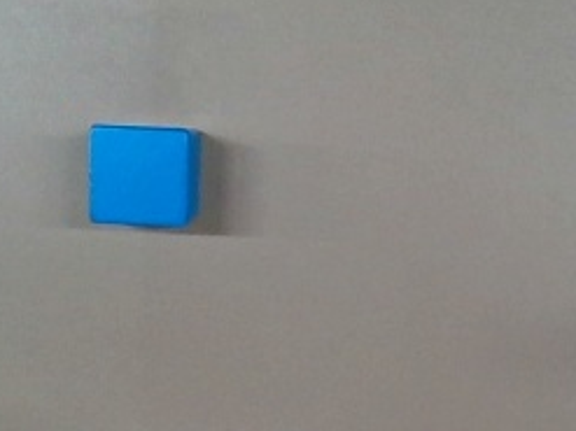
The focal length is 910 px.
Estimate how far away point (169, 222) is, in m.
0.452
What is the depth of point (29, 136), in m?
0.494
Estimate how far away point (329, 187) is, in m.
0.496
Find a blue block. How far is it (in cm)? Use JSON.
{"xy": [141, 168], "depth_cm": 44.5}
